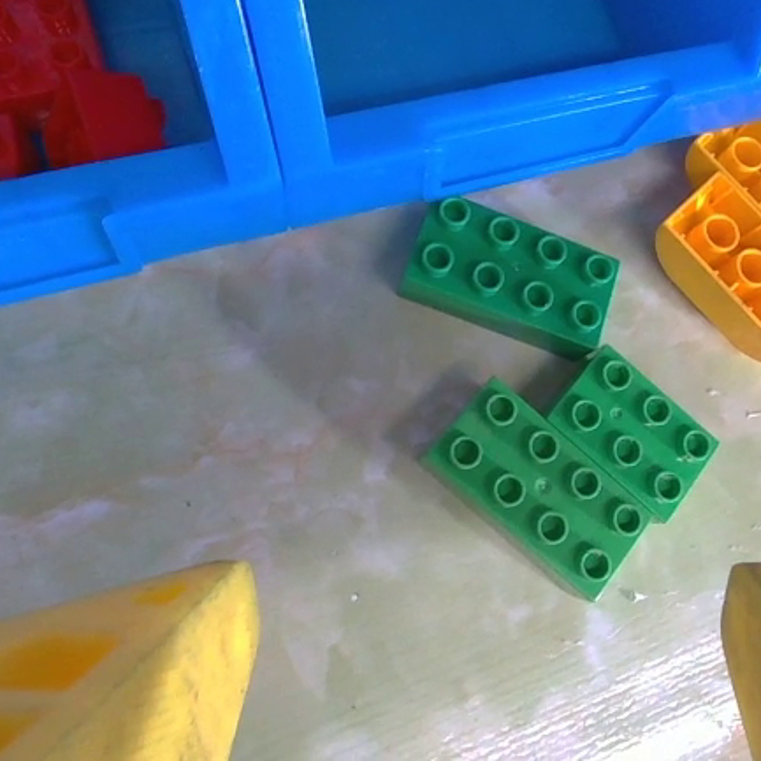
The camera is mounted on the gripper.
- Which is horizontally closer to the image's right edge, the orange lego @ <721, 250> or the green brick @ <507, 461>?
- the orange lego
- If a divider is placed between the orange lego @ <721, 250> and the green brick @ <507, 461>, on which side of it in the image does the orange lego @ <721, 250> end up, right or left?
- right
